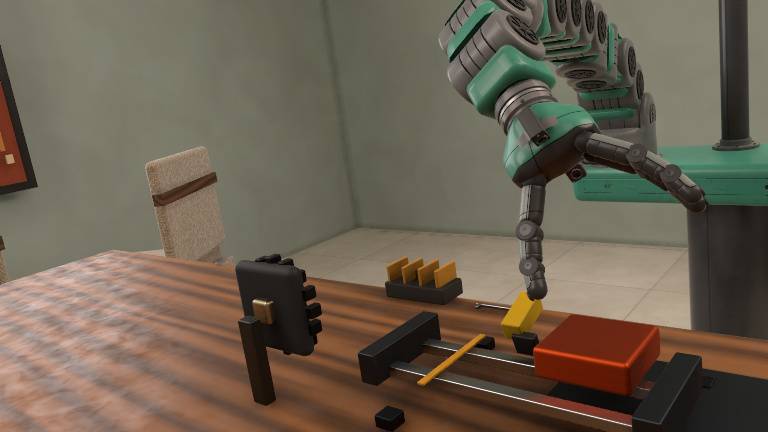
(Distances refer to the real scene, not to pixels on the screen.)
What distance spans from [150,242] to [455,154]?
197.4 cm

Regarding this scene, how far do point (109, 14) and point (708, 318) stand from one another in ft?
10.509

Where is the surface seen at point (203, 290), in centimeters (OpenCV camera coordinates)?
(-33.3, 13.7, 114.9)

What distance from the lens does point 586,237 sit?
145.33 inches

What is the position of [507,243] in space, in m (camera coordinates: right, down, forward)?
(0.771, 0.172, 3.891)

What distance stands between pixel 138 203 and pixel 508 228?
2243mm

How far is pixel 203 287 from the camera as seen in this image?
3.831ft

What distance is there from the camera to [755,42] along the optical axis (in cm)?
290.9

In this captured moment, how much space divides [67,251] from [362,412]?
3.004 metres

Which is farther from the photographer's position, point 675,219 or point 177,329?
point 675,219

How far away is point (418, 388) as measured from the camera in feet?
2.233

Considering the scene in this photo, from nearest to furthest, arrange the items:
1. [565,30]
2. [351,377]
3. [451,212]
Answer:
[351,377] < [565,30] < [451,212]

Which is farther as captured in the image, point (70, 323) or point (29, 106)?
point (29, 106)

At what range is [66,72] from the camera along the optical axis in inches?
124.35

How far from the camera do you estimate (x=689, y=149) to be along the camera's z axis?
1.381 meters

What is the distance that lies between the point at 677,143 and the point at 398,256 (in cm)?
172.1

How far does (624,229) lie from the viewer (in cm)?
353.3

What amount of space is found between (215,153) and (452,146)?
4.993 ft

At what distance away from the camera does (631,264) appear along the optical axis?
3.213 meters

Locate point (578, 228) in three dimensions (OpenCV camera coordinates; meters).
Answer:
(1.158, 0.074, 3.709)

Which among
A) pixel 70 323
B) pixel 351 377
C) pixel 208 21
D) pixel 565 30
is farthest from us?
pixel 208 21

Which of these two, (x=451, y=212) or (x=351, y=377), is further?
(x=451, y=212)

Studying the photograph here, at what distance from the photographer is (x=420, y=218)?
4456mm
